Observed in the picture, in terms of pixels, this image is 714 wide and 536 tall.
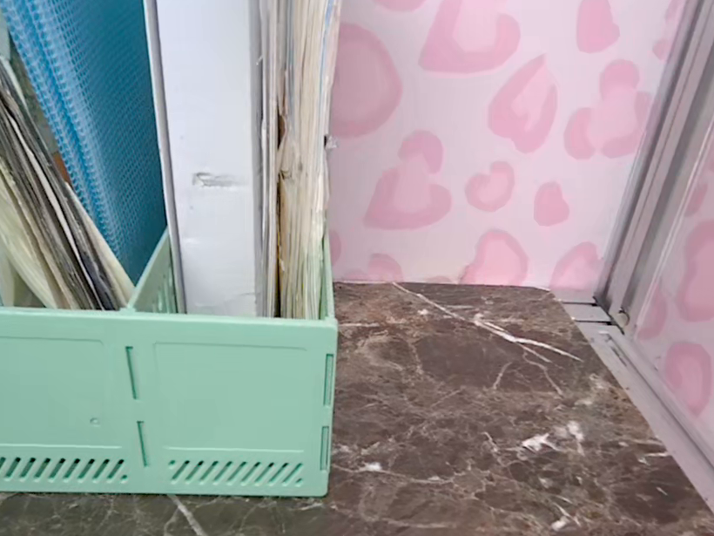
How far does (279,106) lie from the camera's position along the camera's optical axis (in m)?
0.274

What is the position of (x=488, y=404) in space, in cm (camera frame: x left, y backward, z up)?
(-7.9, -34.6, -7.8)

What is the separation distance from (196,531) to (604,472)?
212mm

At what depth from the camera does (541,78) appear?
467mm

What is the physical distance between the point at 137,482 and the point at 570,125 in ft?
1.309

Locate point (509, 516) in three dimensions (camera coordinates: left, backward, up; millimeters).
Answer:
(-74, -269, -112)

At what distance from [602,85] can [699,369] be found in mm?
214

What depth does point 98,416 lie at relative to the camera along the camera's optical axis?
242 millimetres

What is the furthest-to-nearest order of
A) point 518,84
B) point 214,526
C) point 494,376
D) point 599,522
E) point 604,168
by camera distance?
1. point 604,168
2. point 518,84
3. point 494,376
4. point 599,522
5. point 214,526

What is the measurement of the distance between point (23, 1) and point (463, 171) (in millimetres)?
337

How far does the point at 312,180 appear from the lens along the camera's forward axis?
287 millimetres

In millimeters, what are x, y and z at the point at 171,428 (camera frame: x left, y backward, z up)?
(81, -247, -66)

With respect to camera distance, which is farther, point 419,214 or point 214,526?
point 419,214

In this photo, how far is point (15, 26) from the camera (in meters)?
0.218

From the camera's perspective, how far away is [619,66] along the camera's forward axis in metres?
0.469

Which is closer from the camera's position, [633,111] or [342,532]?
[342,532]

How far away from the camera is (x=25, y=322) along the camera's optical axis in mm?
223

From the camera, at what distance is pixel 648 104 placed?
481 mm

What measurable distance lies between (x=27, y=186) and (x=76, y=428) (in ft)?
0.316

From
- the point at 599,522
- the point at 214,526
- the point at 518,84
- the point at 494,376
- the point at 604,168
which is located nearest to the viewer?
the point at 214,526

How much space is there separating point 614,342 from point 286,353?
32.6cm

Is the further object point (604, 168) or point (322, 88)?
point (604, 168)

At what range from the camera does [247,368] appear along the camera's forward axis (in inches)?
9.34
